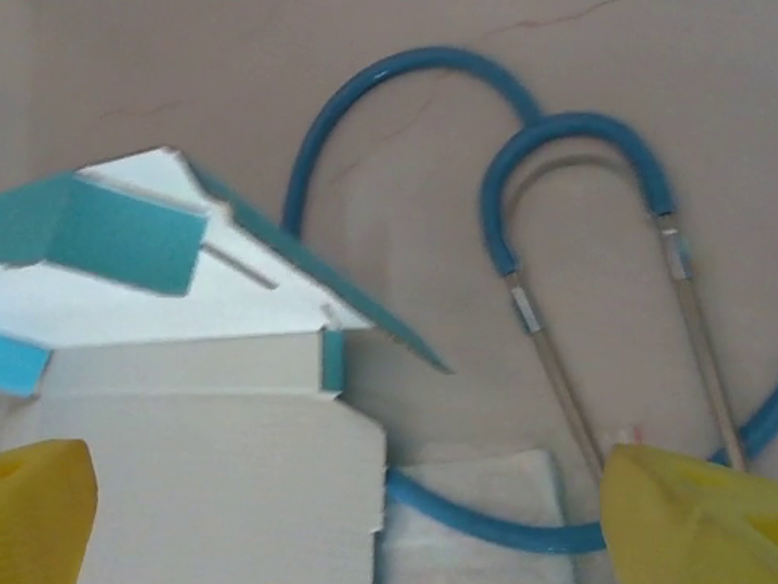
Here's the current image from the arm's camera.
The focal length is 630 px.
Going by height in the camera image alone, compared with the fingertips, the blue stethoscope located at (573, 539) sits lower.
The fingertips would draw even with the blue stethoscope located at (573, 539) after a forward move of 0.069 metres.
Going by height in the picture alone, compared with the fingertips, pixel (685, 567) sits lower.
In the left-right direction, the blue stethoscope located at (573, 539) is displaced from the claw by 0.073 metres right.
